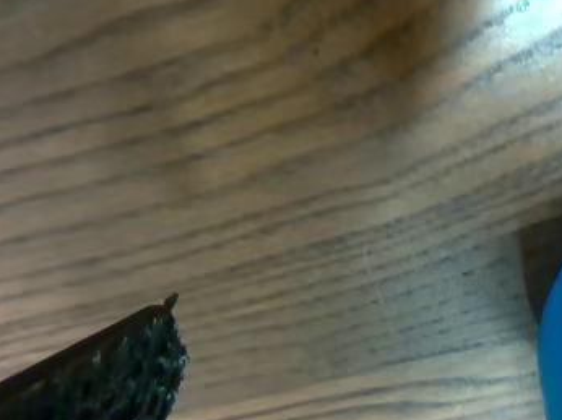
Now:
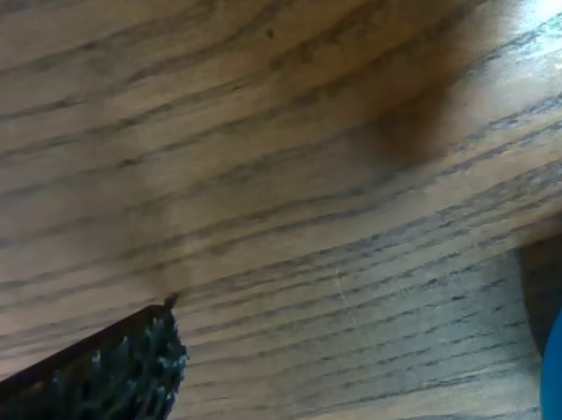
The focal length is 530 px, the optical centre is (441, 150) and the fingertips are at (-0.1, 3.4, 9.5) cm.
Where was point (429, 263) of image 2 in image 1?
[443, 243]
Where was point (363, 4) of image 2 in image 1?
[392, 27]
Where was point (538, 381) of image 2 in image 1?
[535, 349]
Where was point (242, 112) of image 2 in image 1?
[291, 116]
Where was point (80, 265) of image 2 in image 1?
[151, 243]
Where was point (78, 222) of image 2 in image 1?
[151, 207]
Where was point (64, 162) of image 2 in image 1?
[142, 157]
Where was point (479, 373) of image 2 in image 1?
[485, 341]
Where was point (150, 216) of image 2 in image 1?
[210, 202]
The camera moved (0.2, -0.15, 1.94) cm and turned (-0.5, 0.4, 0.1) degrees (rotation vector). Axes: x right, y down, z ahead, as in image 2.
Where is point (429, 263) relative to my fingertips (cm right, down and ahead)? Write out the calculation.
In image 1: (443, 243)
Lens distortion: small
With the camera's turn undone = (443, 243) rotated by (0.5, -0.4, -0.1) degrees = (439, 238)
Disparity in y = 238 - 263 = -25 px
Pixels from centre = 238 - 150 = 88 px
Depth = (focal length · move down - pixels from centre · move ahead) / disparity = (530 · (-0.15) - 88 · 1.94) / (-25) = (-79.5 - 170.72) / (-25) = -250.22 / (-25) = 10.0 cm
Right of the camera = (x - centre x) · depth / focal length = (429 - 441) · 10.0 / 530 = -0.2 cm
Down from the camera = (y - centre y) · depth / focal length = (263 - 150) · 10.0 / 530 = 2.1 cm
From the fingertips = (right, down, depth) - fingertips = (-0.2, 2.1, 10.0) - (-0.1, 3.4, 9.5) = (-0.1, -1.3, 0.5) cm
If I closed now, would that point be between the fingertips? maybe
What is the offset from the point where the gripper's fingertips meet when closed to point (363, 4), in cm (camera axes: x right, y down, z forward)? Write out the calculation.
In image 1: (392, 27)
Lens distortion: small
With the camera's turn undone = (392, 27) rotated by (0.5, -0.4, -0.1) degrees = (388, 22)
Disparity in x = 388 - 363 = 25 px
Pixels from centre = 388 - 441 = -53 px
Depth = (focal length · move right - pixels from centre · move ahead) / disparity = (530 · 0.2 - (-53) · 1.94) / 25 = (106 - (-102.82)) / 25 = 208.82 / 25 = 8.4 cm
Right of the camera = (x - centre x) · depth / focal length = (363 - 441) · 8.4 / 530 = -1.2 cm
Down from the camera = (y - centre y) · depth / focal length = (4 - 150) · 8.4 / 530 = -2.3 cm
From the fingertips = (right, down, depth) - fingertips = (-1.2, -2.3, 8.4) - (-0.1, 3.4, 9.5) = (-1.1, -5.7, -1.1) cm
If I closed now, would that point be between the fingertips? no
